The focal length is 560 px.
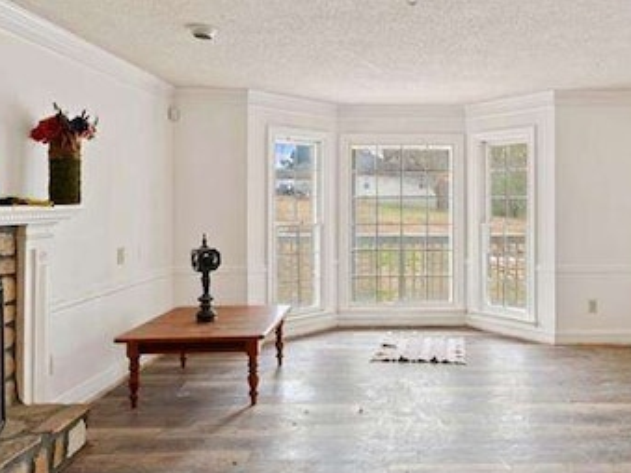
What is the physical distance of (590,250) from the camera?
15.6 ft

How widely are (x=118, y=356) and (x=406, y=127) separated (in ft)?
10.6

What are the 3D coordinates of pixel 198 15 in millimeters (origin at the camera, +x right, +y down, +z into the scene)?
(-602, -1178, 3058)

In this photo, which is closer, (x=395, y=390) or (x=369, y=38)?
(x=369, y=38)

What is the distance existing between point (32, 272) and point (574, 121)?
4.24m

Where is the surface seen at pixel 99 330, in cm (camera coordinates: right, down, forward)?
(-142, 62, 415)

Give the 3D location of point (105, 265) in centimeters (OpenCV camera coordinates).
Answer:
(-140, 18, 418)

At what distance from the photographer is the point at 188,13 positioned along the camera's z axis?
3.04m

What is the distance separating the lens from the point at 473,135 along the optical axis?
5.38m

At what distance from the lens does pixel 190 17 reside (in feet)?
10.2

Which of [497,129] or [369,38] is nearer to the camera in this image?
[369,38]

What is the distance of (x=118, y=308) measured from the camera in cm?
438

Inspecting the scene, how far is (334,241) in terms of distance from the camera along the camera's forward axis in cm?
570

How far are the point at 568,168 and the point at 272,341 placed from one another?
3.13 meters

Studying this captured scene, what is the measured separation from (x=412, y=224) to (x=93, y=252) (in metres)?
2.97

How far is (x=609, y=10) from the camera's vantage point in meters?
2.59

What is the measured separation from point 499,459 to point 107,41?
3352 mm

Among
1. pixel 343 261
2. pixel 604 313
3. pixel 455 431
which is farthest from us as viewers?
pixel 343 261

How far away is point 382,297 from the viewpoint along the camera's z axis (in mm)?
5810

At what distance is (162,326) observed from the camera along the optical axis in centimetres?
405

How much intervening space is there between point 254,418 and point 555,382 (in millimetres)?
2097

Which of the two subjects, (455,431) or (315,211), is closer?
(455,431)

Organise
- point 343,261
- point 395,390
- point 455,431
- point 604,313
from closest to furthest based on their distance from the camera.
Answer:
point 455,431 < point 395,390 < point 604,313 < point 343,261
